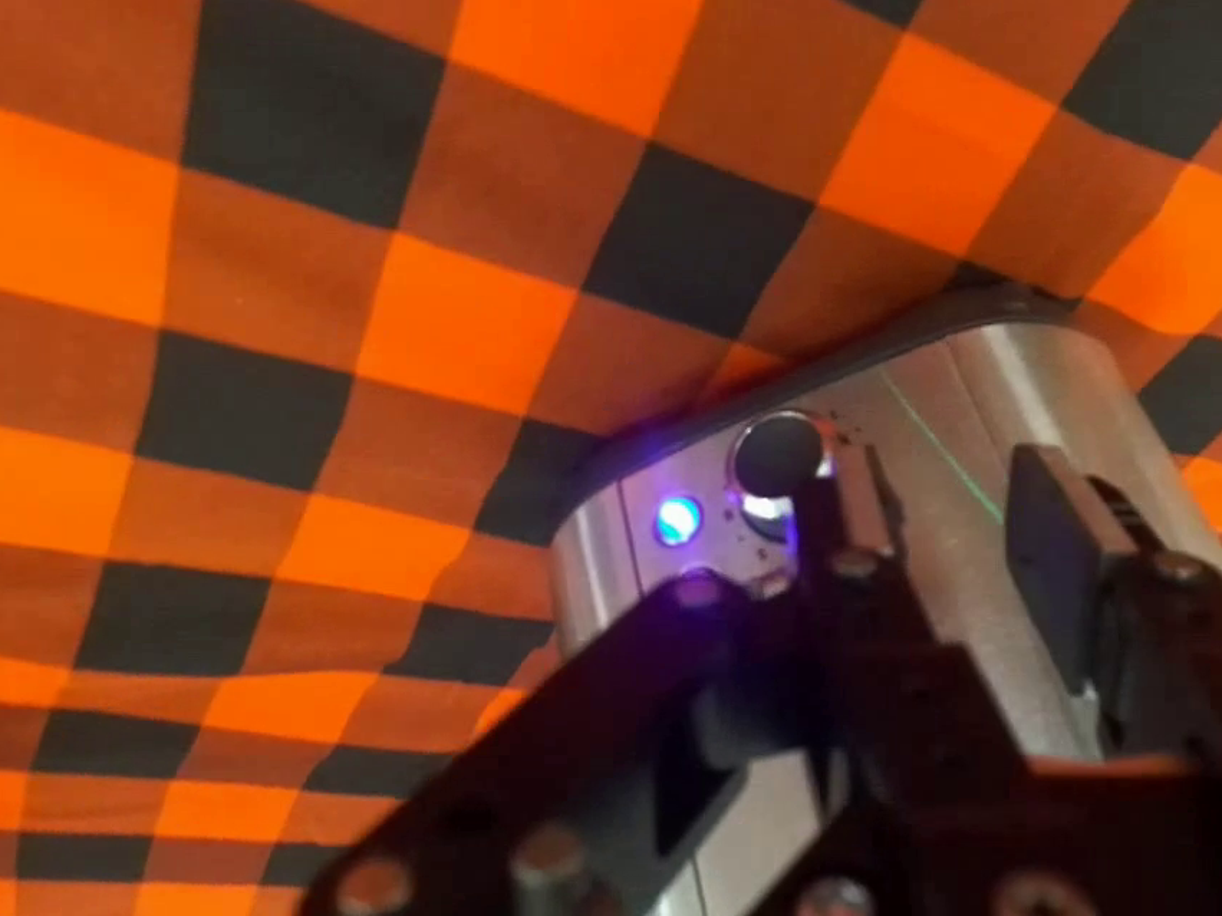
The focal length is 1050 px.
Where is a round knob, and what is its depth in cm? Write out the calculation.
Position in the image: (779, 454)
Edges: (777, 414), (777, 497)
Size in the image = 497 - 414 = 83 px
Real size ≈ 1.8 cm
Distance = focal length * real size / size in the image = 1050 * 1.8 / 83 = 22.8 cm
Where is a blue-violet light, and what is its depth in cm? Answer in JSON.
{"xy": [677, 520], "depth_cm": 23.2}
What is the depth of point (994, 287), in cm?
24.4
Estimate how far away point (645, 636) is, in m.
0.114
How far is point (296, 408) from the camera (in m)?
0.241
